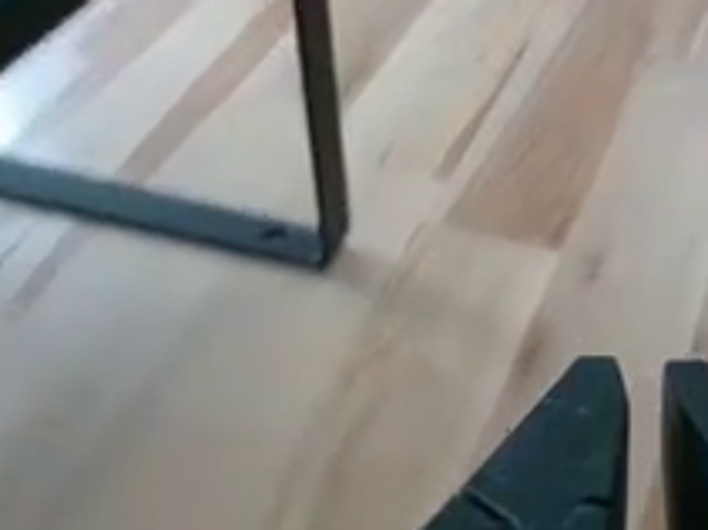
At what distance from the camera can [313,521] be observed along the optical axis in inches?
10.39

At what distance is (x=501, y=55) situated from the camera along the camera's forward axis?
16.04 inches

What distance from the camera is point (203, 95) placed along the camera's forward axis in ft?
1.312

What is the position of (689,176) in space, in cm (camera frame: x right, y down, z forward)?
(11.1, -2.9, 34.6)

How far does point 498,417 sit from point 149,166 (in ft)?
0.507

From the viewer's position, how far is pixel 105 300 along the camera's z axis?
327 mm

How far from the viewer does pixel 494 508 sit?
0.239ft

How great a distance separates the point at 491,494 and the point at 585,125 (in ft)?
1.019

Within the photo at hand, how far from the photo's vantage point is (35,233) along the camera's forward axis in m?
0.351

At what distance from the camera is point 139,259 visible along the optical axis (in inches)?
13.31

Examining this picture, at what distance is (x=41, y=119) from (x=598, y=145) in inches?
7.51

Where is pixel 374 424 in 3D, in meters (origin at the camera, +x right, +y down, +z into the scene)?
(0.006, 0.041, 0.284)

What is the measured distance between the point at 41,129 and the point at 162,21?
0.075 meters

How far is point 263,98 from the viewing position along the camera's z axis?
0.396 m

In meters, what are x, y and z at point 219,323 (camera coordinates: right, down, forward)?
(-0.036, 0.016, 0.316)

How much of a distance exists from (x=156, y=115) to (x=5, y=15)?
21.6 cm

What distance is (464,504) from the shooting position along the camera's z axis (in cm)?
7.4
